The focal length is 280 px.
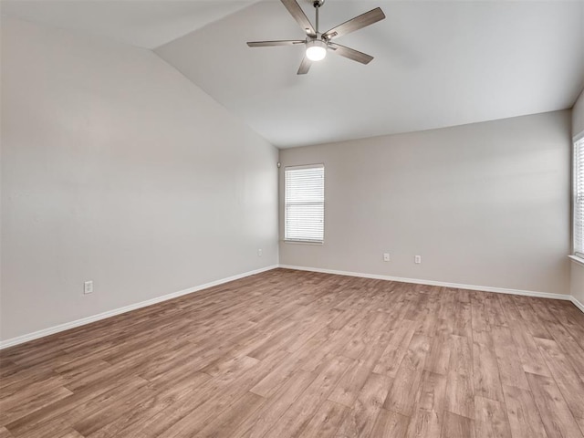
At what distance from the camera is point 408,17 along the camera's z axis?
8.68ft

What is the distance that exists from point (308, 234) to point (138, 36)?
4.11 meters

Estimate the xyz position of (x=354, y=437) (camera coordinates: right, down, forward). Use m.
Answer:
(0.33, 1.15, 1.47)

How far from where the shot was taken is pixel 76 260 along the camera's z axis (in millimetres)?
2904

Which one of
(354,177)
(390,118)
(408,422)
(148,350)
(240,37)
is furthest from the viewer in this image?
(354,177)

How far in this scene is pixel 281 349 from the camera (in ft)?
8.00

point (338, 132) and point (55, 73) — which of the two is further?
point (338, 132)

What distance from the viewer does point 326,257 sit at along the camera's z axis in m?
5.55

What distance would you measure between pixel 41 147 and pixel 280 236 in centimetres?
416

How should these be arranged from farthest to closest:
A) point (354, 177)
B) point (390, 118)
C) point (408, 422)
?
point (354, 177), point (390, 118), point (408, 422)

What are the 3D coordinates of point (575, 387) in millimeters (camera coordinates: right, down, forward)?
(1928, 1145, 1901)

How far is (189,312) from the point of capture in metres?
3.33

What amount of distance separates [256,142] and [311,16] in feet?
9.23

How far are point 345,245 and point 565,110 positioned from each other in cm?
365

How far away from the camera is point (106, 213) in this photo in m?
3.15

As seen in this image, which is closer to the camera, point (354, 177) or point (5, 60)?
point (5, 60)

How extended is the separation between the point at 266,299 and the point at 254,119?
306cm

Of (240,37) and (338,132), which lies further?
(338,132)

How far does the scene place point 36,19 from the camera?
260cm

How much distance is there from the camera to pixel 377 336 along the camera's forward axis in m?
2.71

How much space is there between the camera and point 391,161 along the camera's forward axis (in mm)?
4906

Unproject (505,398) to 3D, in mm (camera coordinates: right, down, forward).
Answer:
(1372, 1150, 1792)

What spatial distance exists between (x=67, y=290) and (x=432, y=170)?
5.13m
